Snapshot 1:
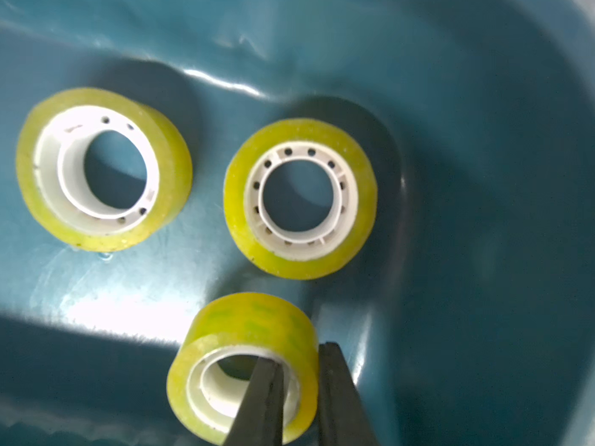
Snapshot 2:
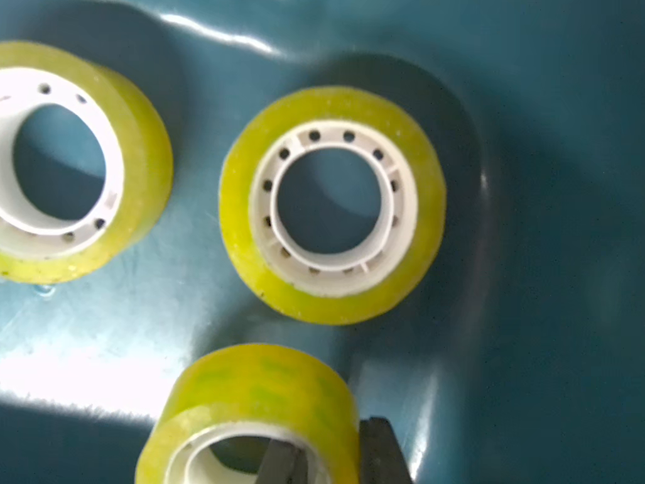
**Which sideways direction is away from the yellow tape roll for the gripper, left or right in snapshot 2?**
right

